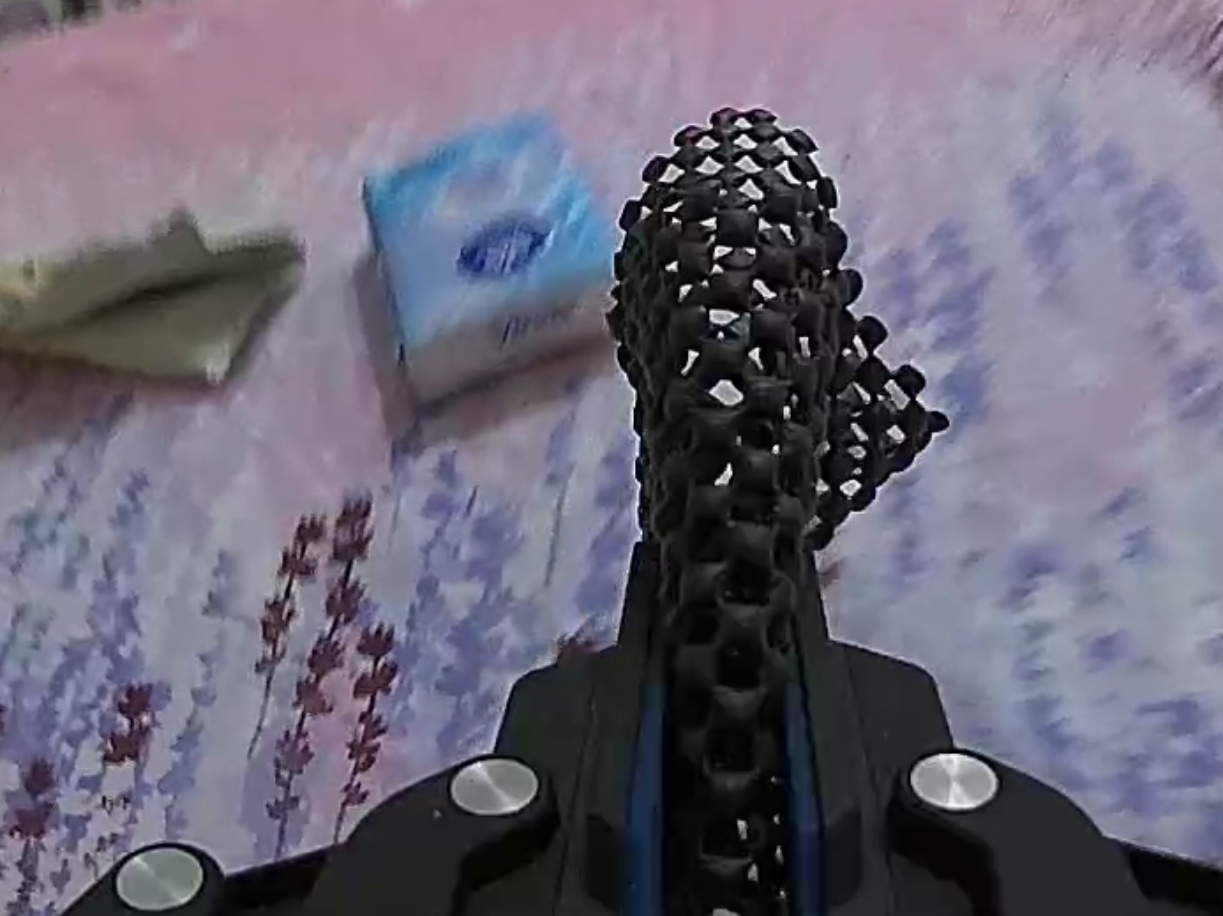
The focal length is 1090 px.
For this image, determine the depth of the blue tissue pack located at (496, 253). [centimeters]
About 23.6 cm from the camera.
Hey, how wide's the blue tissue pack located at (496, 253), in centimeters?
Somewhere near 5.0 cm.
